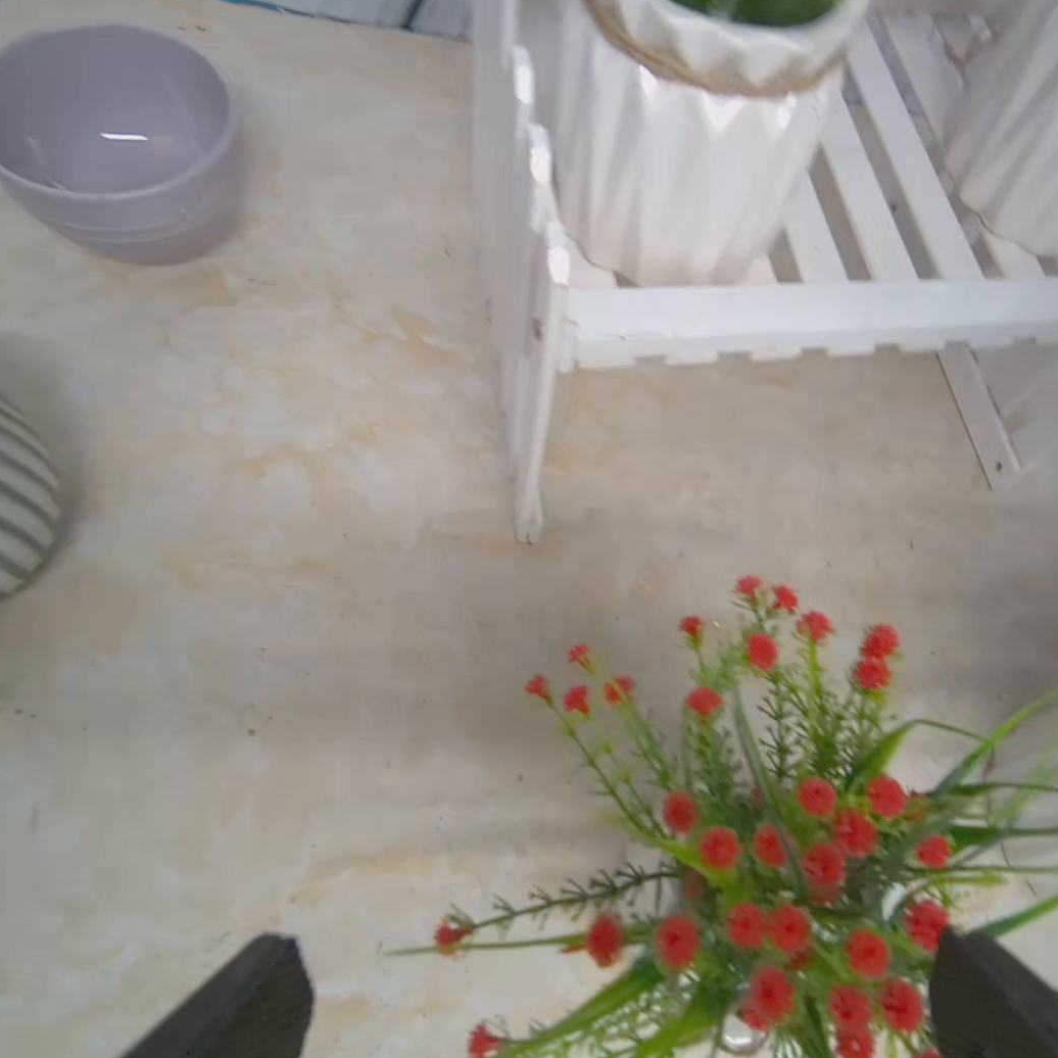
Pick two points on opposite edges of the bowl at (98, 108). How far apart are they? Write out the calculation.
Physical size ≈ 11.4 cm
Edge pixels: (104, 25), (104, 253)
Size in the image = 253 - 25 = 228 px
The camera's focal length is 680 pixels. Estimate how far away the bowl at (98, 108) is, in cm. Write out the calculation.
Depth = focal length * physical size / size in the image = 680 * 11.4 / 228 = 34.0 cm
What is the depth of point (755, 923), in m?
0.15
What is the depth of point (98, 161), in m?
0.36
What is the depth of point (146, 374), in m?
0.34
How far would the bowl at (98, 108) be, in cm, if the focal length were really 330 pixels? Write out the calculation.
Depth = focal length * physical size / size in the image = 330 * 11.4 / 228 = 16.5 cm
